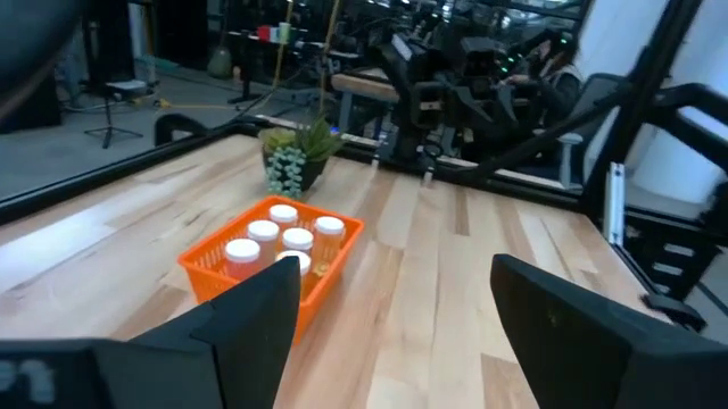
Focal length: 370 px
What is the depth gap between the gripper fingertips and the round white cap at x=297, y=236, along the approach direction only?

203 millimeters

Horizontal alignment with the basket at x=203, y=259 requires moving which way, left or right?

left

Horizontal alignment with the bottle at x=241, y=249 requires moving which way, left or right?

left

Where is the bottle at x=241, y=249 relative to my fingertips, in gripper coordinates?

left: 111 millimeters, down: 77 millimeters, forward: 171 millimeters

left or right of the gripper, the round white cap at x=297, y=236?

left

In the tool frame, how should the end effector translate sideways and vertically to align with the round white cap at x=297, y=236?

left: 72 millimeters, down: 81 millimeters

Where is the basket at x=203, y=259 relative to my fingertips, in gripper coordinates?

left: 148 millimeters, down: 91 millimeters, forward: 179 millimeters

